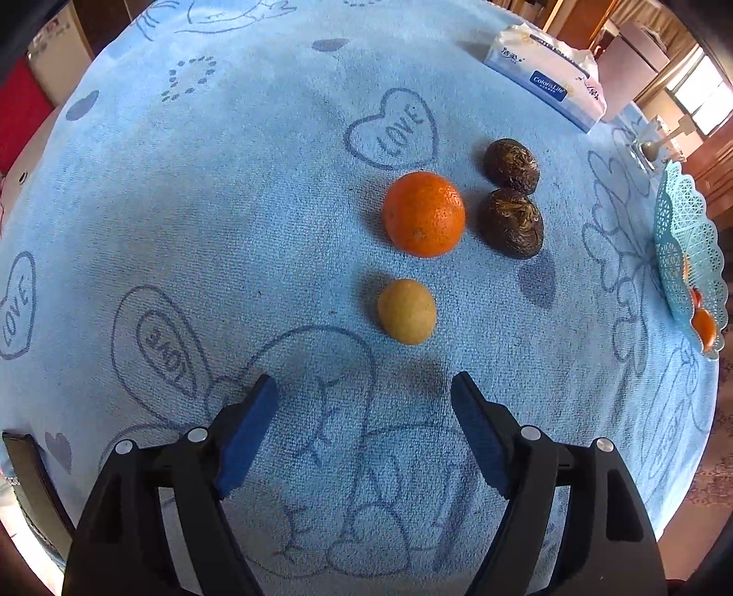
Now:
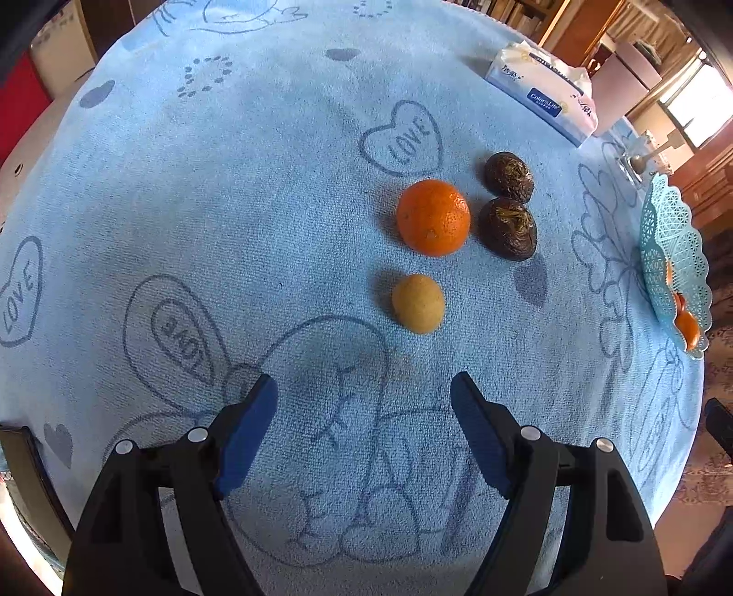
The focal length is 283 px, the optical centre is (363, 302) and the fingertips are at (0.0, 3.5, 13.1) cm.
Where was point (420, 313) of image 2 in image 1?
[407, 322]
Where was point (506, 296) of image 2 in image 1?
[510, 299]
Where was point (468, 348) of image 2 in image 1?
[465, 358]
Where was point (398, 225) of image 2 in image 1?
[385, 224]
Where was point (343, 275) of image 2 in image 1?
[325, 281]
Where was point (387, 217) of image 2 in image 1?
[374, 216]
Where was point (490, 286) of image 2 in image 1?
[491, 288]
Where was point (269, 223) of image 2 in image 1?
[248, 228]
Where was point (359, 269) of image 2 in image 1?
[342, 274]
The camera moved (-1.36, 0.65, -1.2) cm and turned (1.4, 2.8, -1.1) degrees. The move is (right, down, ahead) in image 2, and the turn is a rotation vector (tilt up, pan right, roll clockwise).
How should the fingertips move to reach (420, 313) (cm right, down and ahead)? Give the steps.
Match in image 1: (407, 322)
Lens distortion: small
Without the rotation = (407, 322) rotated by (-1.4, -2.8, 1.1) degrees = (393, 330)
Disparity in x = 393 - 420 = -27 px
Pixels from centre = 393 - 363 = 30 px
Depth = (focal length · move right - pixels from centre · move ahead) / disparity = (283 · (-1.36) - 30 · (-1.2)) / (-27) = (-384.88 - (-36)) / (-27) = -348.88 / (-27) = 12.9 cm
Right of the camera = (x - centre x) · depth / focal length = (420 - 363) · 12.9 / 283 = 2.6 cm
Down from the camera = (y - centre y) · depth / focal length = (313 - 302) · 12.9 / 283 = 0.5 cm
From the fingertips = (right, down, depth) - fingertips = (2.6, 0.5, 12.9) - (0.0, 3.5, 13.1) = (2.6, -3.0, -0.2) cm
Would closing now pinch that exact spot? no
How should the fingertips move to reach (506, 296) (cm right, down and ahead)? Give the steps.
Match in image 1: (510, 299)
Lens distortion: too large to triangulate
Depth ≈ 15.4 cm
Right of the camera ≈ 8.6 cm
Down from the camera ≈ -0.4 cm
From the fingertips = (right, down, depth) - fingertips = (8.6, -0.4, 15.4) - (0.0, 3.5, 13.1) = (8.6, -3.9, 2.3) cm
Would closing now pinch that exact spot? no
